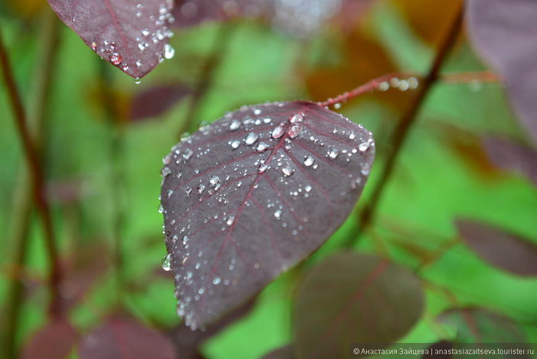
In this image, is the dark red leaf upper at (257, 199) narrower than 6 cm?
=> Yes.
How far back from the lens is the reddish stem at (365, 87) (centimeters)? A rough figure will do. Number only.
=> 17
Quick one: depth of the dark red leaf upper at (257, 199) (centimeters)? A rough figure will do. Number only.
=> 15
